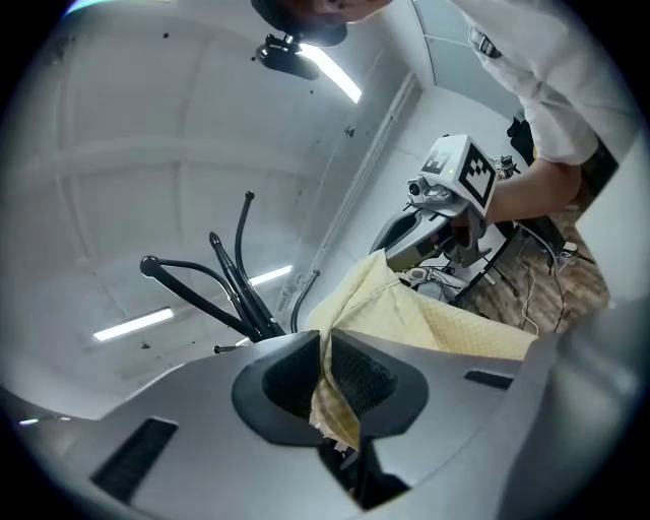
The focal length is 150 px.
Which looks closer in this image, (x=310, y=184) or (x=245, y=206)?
(x=245, y=206)

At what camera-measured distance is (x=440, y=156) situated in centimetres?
14.1

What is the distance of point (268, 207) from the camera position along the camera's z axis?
280.7cm

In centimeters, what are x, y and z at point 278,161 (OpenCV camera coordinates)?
(-75.9, -165.0, 236.4)

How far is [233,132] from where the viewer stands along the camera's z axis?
1.57 metres

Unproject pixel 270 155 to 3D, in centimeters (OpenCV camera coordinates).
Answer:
(-85.6, -167.1, 219.7)

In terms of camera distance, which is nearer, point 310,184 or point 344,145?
point 344,145

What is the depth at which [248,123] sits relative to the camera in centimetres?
162.0

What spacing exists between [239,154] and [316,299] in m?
4.07

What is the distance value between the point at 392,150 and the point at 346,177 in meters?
1.10

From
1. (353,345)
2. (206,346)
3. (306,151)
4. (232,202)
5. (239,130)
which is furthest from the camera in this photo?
(206,346)

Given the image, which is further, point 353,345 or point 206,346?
point 206,346

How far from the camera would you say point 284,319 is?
568.9 cm

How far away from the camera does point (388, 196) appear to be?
9.137 ft

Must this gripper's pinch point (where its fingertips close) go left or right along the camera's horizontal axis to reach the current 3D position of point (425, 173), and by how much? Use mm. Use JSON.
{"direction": "right", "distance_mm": 126}

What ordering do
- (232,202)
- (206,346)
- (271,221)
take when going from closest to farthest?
(232,202)
(271,221)
(206,346)

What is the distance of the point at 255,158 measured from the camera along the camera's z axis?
2.06 metres

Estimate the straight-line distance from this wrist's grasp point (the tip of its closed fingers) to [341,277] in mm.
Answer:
3822

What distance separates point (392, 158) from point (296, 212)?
2337mm

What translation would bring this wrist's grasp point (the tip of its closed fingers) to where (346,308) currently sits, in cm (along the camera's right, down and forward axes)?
(1.2, -1.2, 1.0)

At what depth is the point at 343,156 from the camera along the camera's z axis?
276.6 cm

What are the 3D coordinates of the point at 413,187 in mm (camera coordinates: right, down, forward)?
(126, -96, 183)

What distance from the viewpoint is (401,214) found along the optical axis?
207 millimetres

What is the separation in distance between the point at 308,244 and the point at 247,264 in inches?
63.11

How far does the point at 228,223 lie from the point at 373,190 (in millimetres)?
2860

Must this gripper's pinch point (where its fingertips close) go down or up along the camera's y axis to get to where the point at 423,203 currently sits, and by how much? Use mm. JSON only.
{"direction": "up", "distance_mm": 125}

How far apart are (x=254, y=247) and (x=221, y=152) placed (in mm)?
1908
